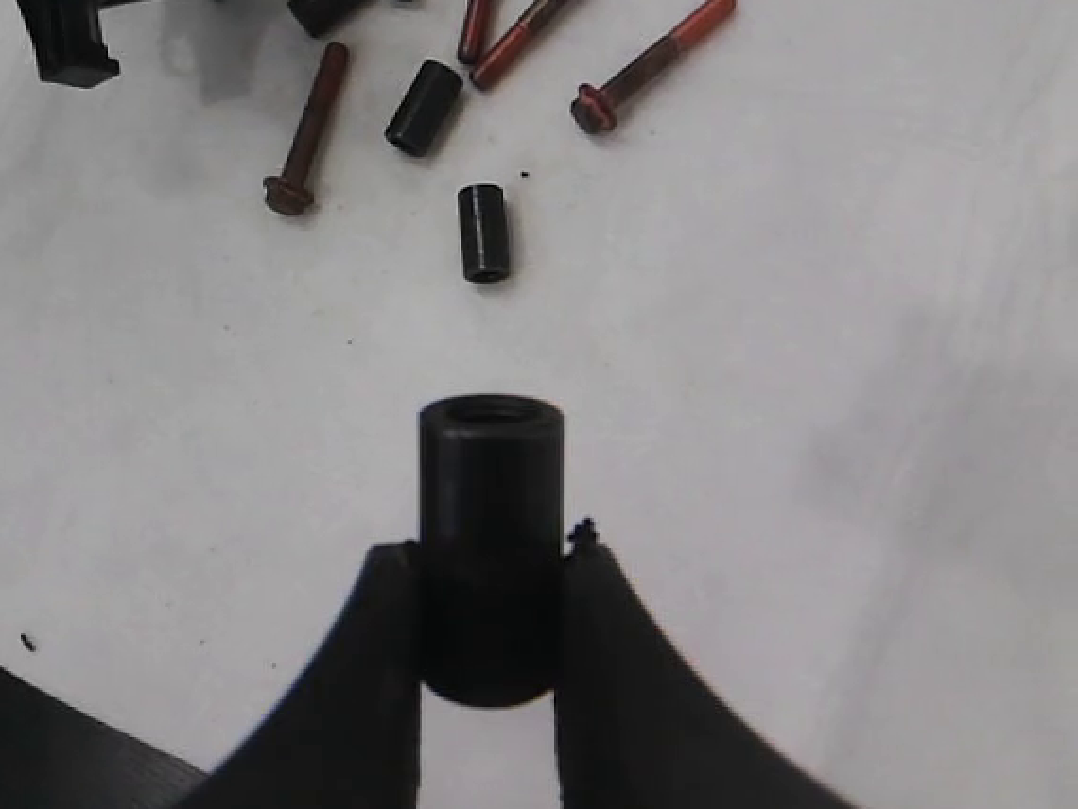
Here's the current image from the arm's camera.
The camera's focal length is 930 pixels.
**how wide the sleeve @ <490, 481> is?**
17 millimeters

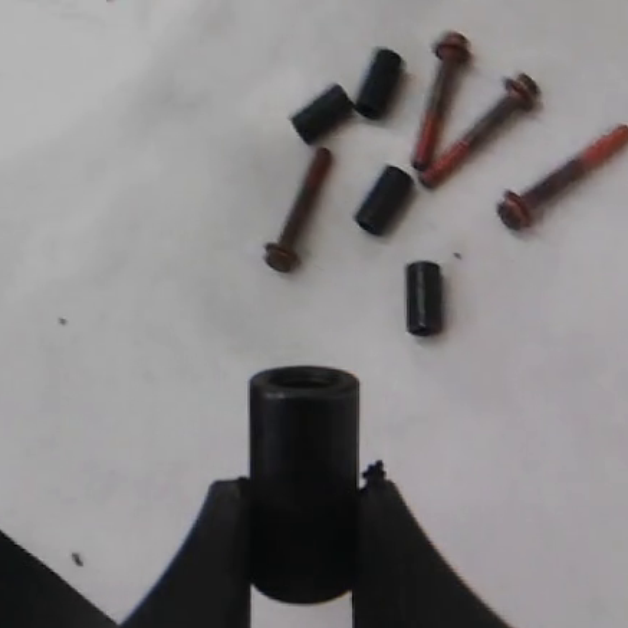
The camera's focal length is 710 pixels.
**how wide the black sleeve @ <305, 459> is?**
17 millimeters

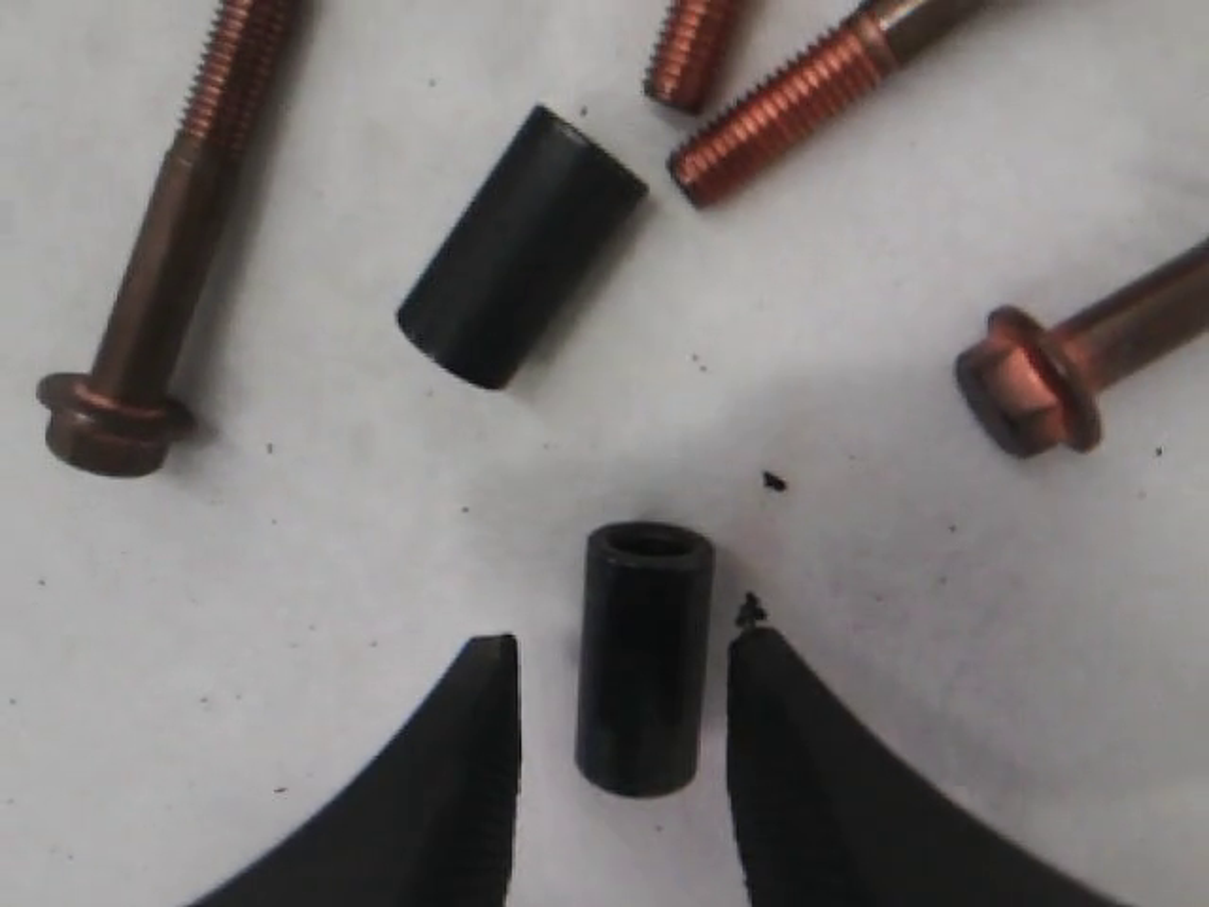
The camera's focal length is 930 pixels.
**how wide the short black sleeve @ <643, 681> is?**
17 millimeters

